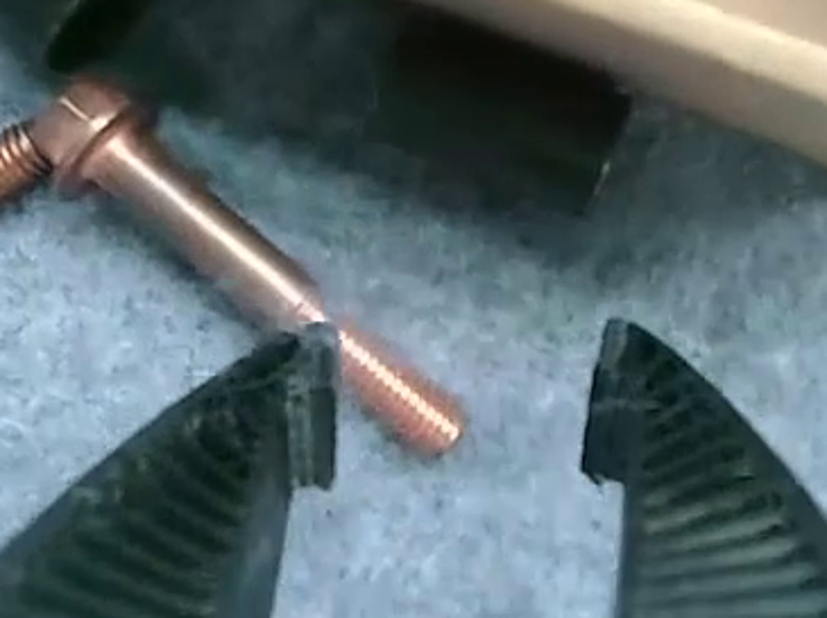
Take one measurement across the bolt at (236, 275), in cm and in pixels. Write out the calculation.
Actual size ≈ 7.3 cm
Endpoints: (53, 104), (429, 454)
Size in the image = sqrt((429 - 53)^2 + (454 - 104)^2) = 514 px
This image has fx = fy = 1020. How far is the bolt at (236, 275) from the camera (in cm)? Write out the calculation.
Depth = focal length * actual size / size in the image = 1020 * 7.3 / 514 = 14.5 cm
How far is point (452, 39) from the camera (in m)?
0.142
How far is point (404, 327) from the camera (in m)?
0.154
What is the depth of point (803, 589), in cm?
8.3
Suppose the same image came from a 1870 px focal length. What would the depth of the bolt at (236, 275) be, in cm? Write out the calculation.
Depth = focal length * actual size / size in the image = 1870 * 7.3 / 514 = 26.6 cm
